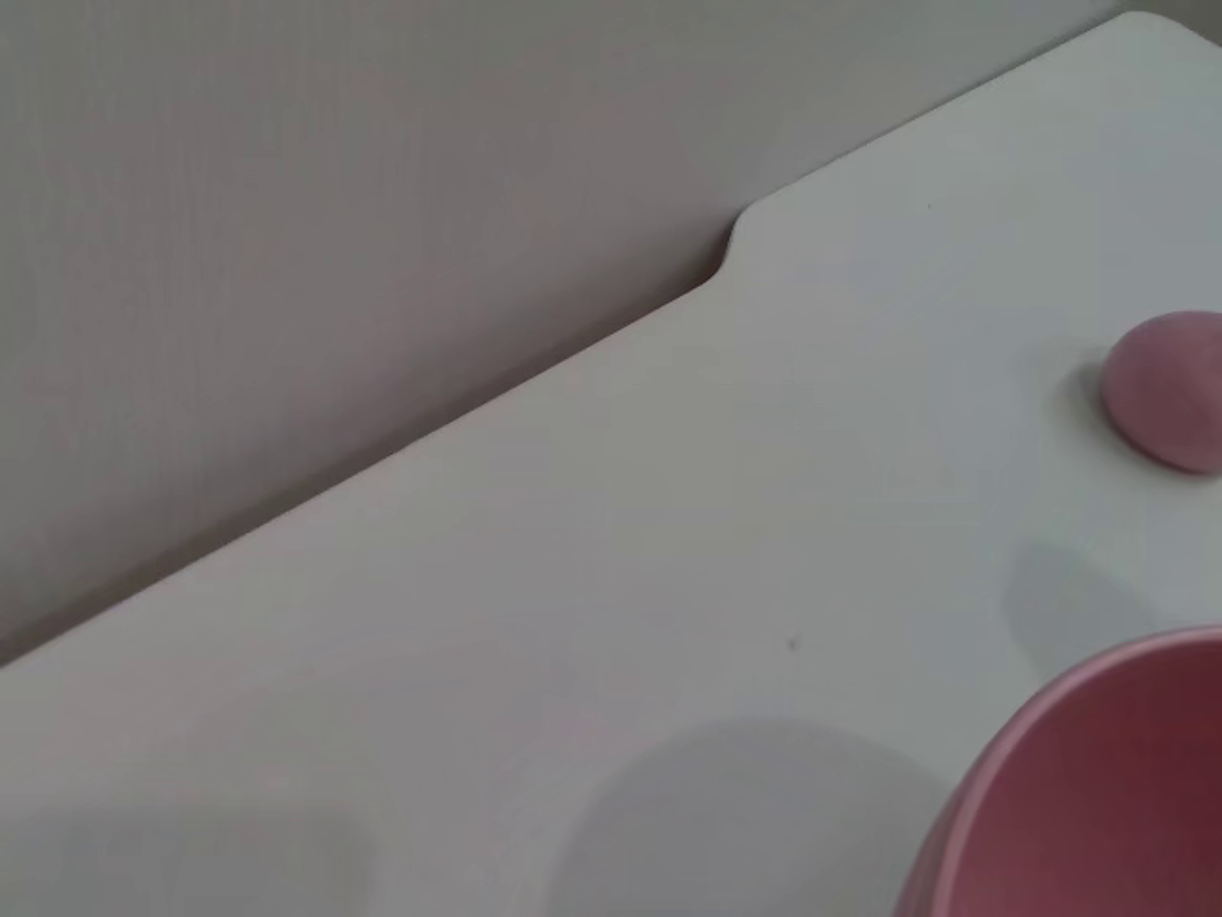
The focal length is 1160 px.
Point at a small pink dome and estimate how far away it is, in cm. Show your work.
Position in the image: (1169, 386)
Edge pixels: (1158, 316), (1158, 463)
Size in the image = 463 - 316 = 147 px
Real size ≈ 5.7 cm
Distance from the camera = focal length · real size / size in the image = 1160 · 5.7 / 147 = 45.0 cm
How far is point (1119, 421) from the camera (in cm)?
46.1
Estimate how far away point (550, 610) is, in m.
0.37
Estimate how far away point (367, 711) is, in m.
0.33
